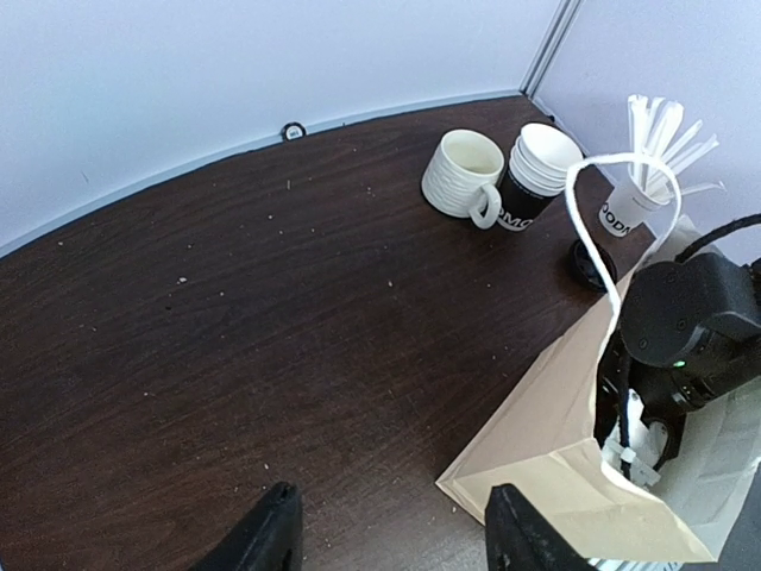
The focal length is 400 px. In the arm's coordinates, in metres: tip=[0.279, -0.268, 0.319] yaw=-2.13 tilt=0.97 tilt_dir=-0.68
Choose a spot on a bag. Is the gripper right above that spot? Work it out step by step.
Bag: at (540, 463)
Going straight down, the gripper lands at: (339, 508)
Gap right in the picture: about 0.105 m
Gap up in the picture: about 0.022 m
Picture right, in the arm's axes = (cos(yaw), sin(yaw)) = (cos(-2.13), sin(-2.13)) = (-0.531, -0.848)
Picture up, in the arm's axes = (-sin(yaw), cos(yaw)) = (0.848, -0.531)
Move = gap right * picture right + gap up * picture up = 0.105 * (-0.531, -0.848) + 0.022 * (0.848, -0.531) = (-0.037, -0.101) m
New position = tip + move = (0.279, -0.268) + (-0.037, -0.101) = (0.242, -0.369) m
Distance to move = sqrt((-0.037)^2 + (-0.101)^2) = 0.108 m
Lined up (within 0.02 m)? 0.108 >= 0.02, so no
